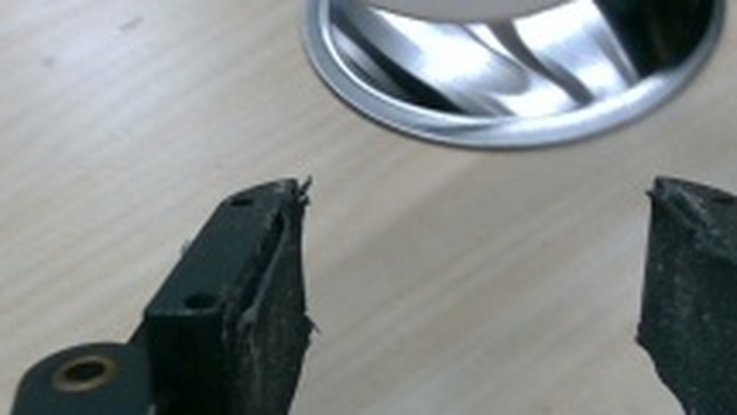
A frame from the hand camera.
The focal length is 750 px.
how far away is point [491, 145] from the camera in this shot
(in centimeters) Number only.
23.5
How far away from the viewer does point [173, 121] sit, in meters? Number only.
0.271
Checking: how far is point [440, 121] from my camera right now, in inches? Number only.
9.6
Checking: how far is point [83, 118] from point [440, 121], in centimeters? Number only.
13.3
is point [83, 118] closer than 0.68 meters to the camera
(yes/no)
yes
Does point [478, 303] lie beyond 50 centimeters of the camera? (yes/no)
no
